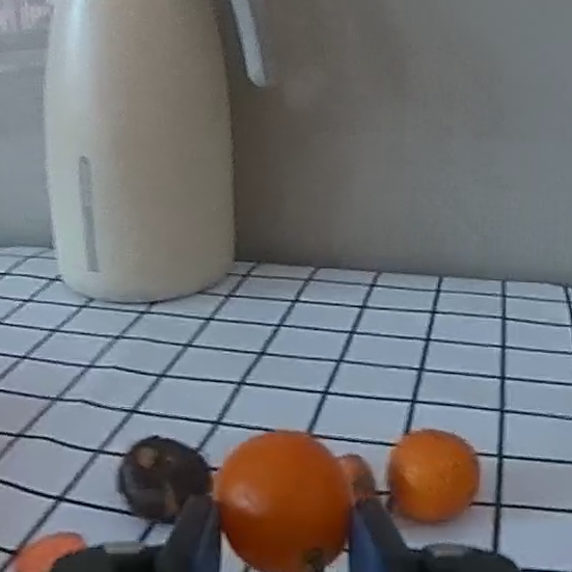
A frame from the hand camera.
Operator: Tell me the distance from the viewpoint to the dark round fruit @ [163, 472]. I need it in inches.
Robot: 12 in
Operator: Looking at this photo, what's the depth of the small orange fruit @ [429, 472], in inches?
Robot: 12 in
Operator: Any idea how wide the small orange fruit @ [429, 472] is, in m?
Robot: 0.04 m
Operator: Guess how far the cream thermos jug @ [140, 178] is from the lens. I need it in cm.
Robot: 49 cm
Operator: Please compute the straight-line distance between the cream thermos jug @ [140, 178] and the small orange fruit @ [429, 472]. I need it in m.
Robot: 0.29 m
